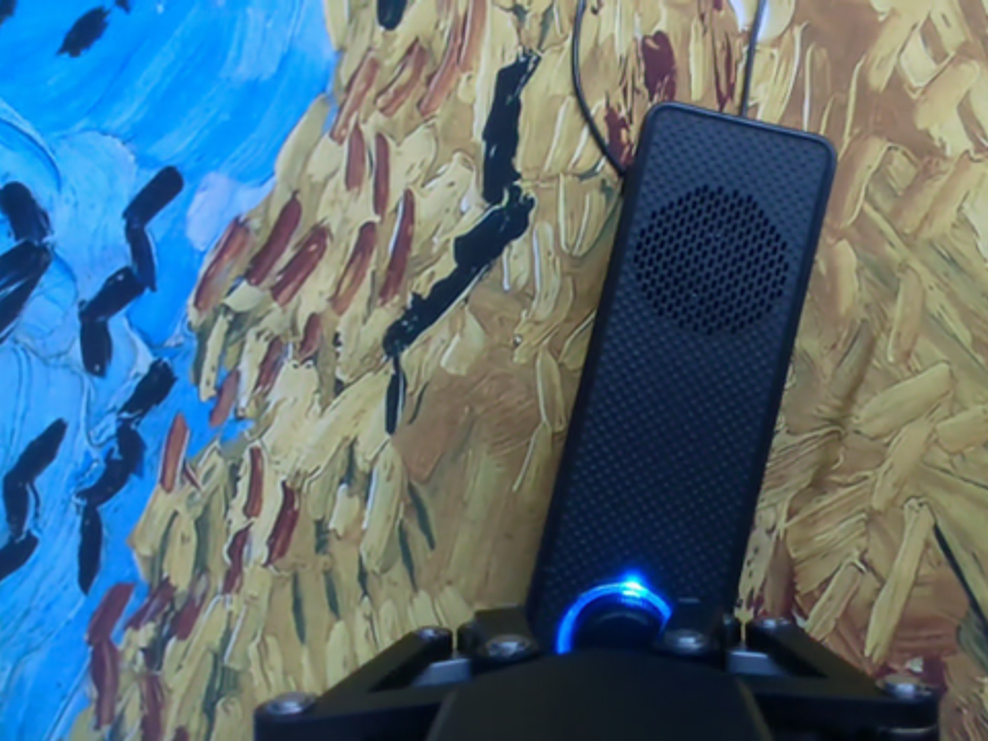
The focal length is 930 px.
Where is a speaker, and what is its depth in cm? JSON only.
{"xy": [727, 182], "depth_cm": 26.8}
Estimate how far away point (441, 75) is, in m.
0.318
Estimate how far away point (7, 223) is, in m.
0.302
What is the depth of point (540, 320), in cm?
31.8
